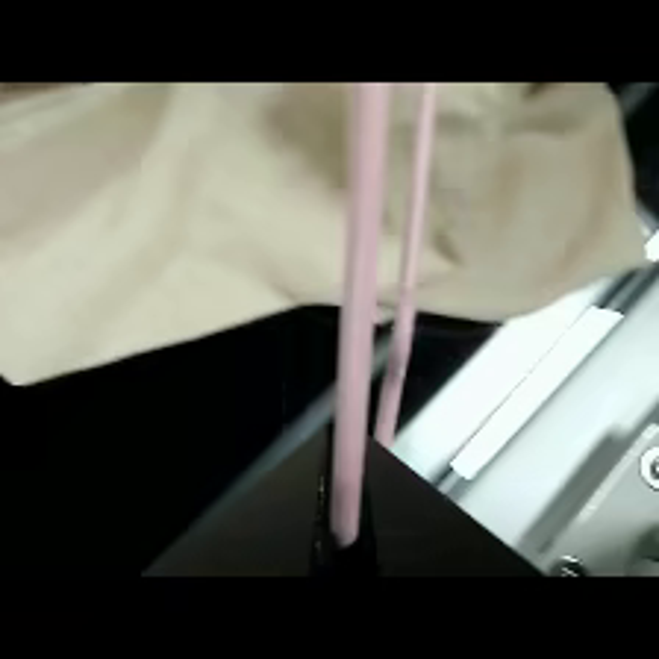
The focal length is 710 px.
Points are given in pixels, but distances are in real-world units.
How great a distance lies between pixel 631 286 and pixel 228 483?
0.716 ft

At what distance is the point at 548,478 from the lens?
33.2 centimetres

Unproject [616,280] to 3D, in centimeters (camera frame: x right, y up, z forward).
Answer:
(14.7, 2.9, 34.6)

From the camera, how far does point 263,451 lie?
336 mm

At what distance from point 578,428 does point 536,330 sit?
5.0 centimetres

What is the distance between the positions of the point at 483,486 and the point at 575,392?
6.4 cm

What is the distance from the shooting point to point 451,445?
339 mm

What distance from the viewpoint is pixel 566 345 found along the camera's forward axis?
34.2 cm

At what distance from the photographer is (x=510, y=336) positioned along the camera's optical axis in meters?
0.345

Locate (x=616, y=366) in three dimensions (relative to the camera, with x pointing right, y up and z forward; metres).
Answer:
(0.145, -0.013, 0.341)

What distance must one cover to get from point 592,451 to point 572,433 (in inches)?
0.49

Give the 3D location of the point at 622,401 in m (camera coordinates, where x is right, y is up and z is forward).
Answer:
(0.147, -0.029, 0.339)

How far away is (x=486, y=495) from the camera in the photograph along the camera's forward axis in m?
0.331

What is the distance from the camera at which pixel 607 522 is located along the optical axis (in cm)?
30.8

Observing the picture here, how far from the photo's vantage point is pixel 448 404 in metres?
0.341

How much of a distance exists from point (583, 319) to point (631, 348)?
2.7 centimetres

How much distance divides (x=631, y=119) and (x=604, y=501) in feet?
0.616

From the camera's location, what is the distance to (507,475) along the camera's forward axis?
13.08 inches
